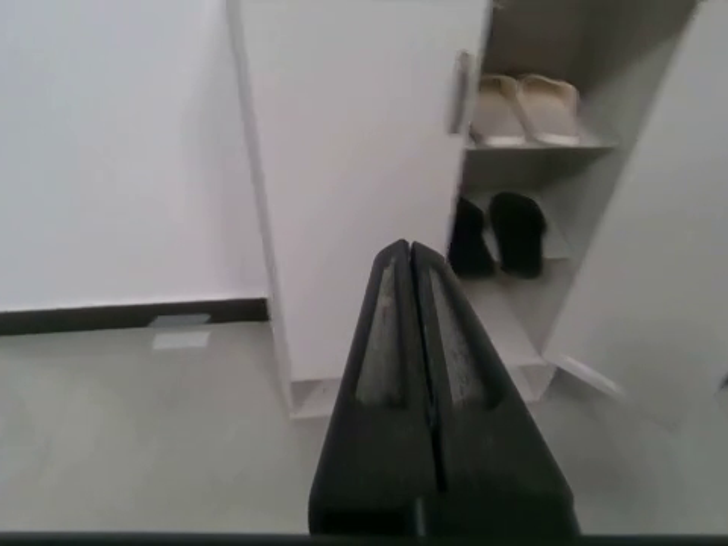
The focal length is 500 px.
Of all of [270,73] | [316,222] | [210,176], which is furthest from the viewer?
[210,176]

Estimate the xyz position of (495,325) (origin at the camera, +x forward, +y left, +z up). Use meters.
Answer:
(1.025, -0.273, -0.110)

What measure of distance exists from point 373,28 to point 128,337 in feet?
2.927

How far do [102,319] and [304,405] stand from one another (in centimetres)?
50.0

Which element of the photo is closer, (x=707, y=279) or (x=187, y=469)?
(x=707, y=279)

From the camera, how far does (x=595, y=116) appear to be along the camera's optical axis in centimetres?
80.8

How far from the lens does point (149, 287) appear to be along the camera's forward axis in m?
1.064

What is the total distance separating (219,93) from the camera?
0.807 metres

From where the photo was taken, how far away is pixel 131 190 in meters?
0.901

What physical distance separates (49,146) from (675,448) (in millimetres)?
1346

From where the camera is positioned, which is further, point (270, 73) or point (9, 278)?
point (9, 278)

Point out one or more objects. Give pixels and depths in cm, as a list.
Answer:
- closed door (357, 152): 64.4 cm

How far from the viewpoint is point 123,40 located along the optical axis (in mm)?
733

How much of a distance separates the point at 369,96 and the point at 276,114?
0.113m

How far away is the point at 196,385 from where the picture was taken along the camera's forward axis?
1.042m

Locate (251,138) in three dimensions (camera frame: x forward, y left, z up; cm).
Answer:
(61.9, 14.2, 16.7)

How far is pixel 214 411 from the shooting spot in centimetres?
100.7

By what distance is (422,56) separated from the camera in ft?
1.864
